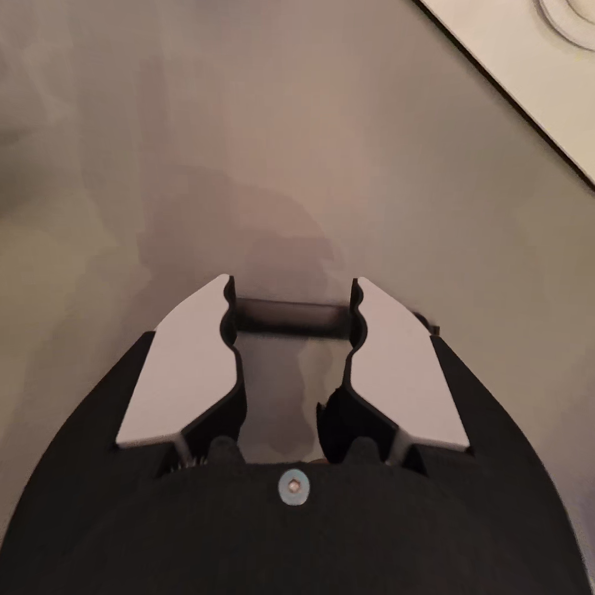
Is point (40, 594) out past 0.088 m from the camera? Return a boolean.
False
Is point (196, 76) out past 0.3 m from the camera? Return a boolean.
False
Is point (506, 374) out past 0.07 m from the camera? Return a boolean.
True
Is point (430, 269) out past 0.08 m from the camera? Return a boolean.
True
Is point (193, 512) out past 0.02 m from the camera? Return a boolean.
True
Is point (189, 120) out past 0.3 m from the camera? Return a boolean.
False
